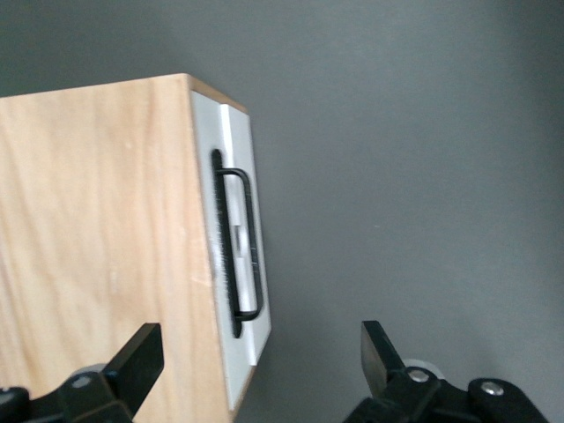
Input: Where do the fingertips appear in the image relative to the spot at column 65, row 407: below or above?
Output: Above.
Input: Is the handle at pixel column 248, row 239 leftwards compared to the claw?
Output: Yes.
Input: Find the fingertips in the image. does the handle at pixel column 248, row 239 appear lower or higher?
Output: Higher.
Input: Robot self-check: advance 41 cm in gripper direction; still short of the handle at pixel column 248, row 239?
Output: No.
